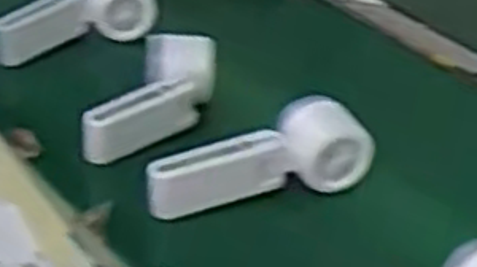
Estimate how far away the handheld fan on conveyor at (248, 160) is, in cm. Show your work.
Edges: (145, 174), (372, 136)
Actual size ≈ 17.1 cm
Apparent size = √((372 − 145)² + (174 − 136)²) = 230 px
Focal length ≈ 1100 px
Distance = focal length × actual size ÷ apparent size = 1100 × 17.1 ÷ 230 = 81.8 cm
